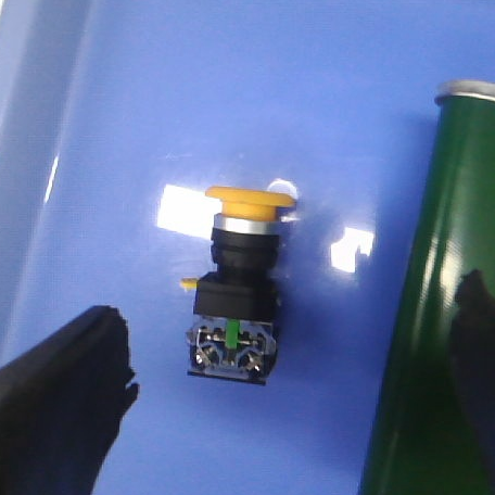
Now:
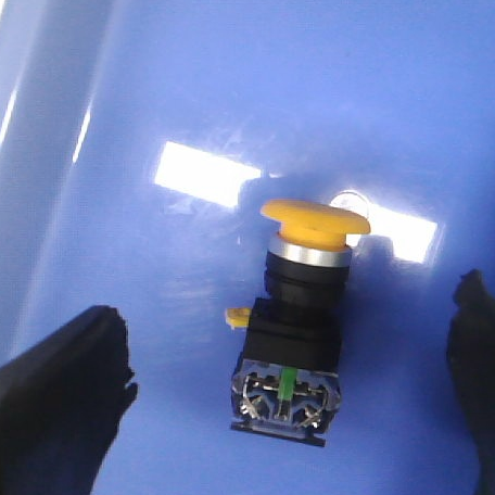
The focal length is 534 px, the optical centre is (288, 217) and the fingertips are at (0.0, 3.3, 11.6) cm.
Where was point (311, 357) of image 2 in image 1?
[249, 310]
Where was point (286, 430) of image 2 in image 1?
[233, 373]
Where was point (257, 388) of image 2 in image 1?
[209, 340]
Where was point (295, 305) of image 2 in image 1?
[234, 267]
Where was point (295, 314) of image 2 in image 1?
[235, 276]
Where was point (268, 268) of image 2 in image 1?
[214, 241]
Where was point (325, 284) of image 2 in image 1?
[258, 248]
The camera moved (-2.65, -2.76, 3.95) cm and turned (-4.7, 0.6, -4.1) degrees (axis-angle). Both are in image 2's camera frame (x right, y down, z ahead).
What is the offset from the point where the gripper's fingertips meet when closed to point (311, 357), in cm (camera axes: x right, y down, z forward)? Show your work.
Same point in image 1: (249, 310)
Lens distortion: small
Without the rotation = (249, 310) rotated by (4.7, -0.6, 4.1) degrees = (239, 262)
Shift in y = 262 − 357 = -95 px
Pixels from centre = 262 − 217 = 45 px
Depth = (focal length × move down − pixels from centre × move ahead) ÷ shift = (534 × (-2.76) − 45 × 3.95) ÷ (-95) = (-1473.84 − 177.75) ÷ (-95) = -1651.59 ÷ (-95) = 17.4 cm
Right of the camera = (x − centre x) × depth ÷ focal length = (311 − 288) × 17.4 ÷ 534 = 0.7 cm
Down from the camera = (y − centre y) × depth ÷ focal length = (357 − 217) × 17.4 ÷ 534 = 4.6 cm
Offset = (right, down, depth) − fingertips = (0.7, 4.6, 17.4) − (0.0, 3.3, 11.6) = (0.7, 1.3, 5.8) cm
Between the fingers? no
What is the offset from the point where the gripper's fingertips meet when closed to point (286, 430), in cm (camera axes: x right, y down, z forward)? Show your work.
Same point in image 1: (233, 373)
Lens distortion: small
Without the rotation = (233, 373) rotated by (4.7, -0.6, 4.1) degrees = (219, 322)
Shift in y = 322 − 430 = -108 px
Pixels from centre = 322 − 217 = 105 px
Depth = (focal length × move down − pixels from centre × move ahead) ÷ shift = (534 × (-2.76) − 105 × 3.95) ÷ (-108) = (-1473.84 − 414.75) ÷ (-108) = -1888.59 ÷ (-108) = 17.5 cm
Right of the camera = (x − centre x) × depth ÷ focal length = (286 − 288) × 17.5 ÷ 534 = -0.1 cm
Down from the camera = (y − centre y) × depth ÷ focal length = (430 − 217) × 17.5 ÷ 534 = 7.0 cm
Offset = (right, down, depth) − fingertips = (-0.1, 7.0, 17.5) − (0.0, 3.3, 11.6) = (-0.1, 3.7, 5.9) cm
Between the fingers? no
